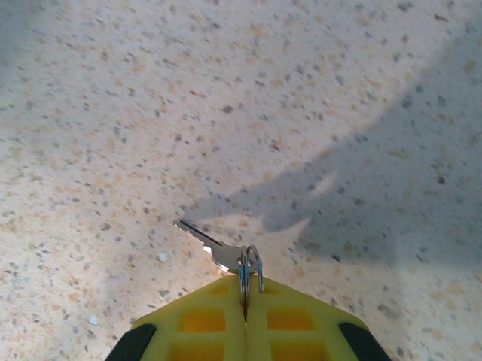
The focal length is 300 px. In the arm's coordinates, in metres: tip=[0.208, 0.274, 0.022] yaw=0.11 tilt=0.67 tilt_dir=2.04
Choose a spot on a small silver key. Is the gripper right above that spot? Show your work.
Small silver key: at (205, 242)
Going straight down, the gripper lands at: (254, 286)
Gap right in the picture ~ -0.018 m
Gap up in the picture ~ 0.015 m
Picture right, in the arm's axes = (cos(yaw), sin(yaw)) = (cos(0.11), sin(0.11)) = (0.994, 0.110)
Picture up, in the arm's axes = (-sin(yaw), cos(yaw)) = (-0.110, 0.994)
Move = gap right * picture right + gap up * picture up = -0.018 * (0.994, 0.110) + 0.015 * (-0.110, 0.994) = (-0.020, 0.013) m
New position = tip + move = (0.208, 0.274) + (-0.020, 0.013) = (0.188, 0.287) m
Distance to move = sqrt((-0.020)**2 + 0.013**2) = 0.024 m
Lined up (within 0.02 m)? 0.024 >= 0.02, so no
